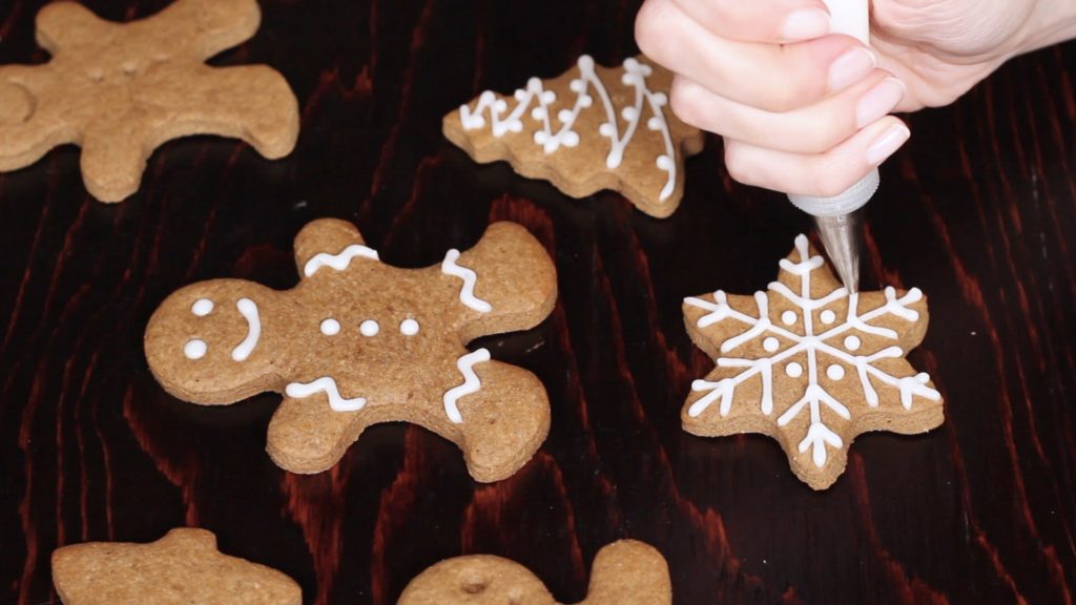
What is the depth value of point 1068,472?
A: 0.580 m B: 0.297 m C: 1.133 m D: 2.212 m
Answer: A
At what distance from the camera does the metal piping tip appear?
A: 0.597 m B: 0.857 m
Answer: A
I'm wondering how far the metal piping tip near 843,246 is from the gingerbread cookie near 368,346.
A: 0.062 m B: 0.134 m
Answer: B
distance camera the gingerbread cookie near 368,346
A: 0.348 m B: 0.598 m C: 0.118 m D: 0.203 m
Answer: B
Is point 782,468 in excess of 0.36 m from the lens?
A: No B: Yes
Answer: B
